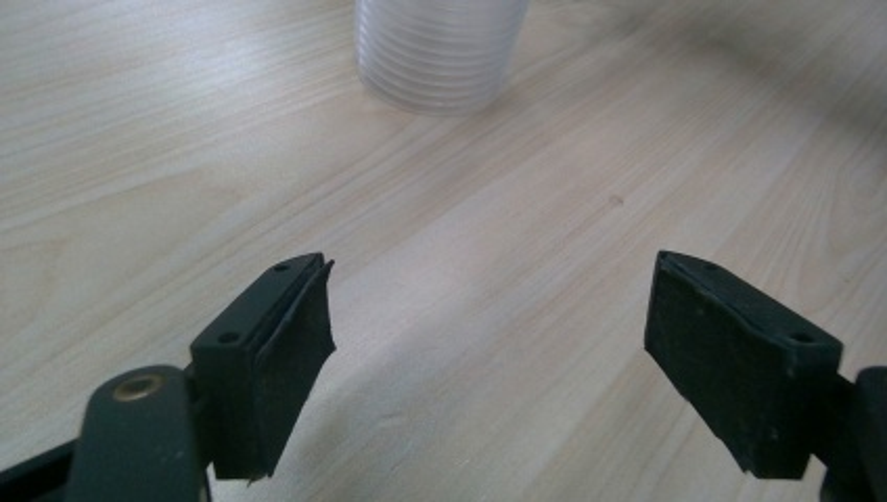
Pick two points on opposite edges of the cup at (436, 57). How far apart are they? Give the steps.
Physical span ~ 6.4 cm
Endpoints: (358, 57), (509, 57)
Apparent span = 509 - 358 = 151 px
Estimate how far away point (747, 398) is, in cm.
7.1
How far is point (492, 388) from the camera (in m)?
0.14
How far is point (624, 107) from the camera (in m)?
0.23
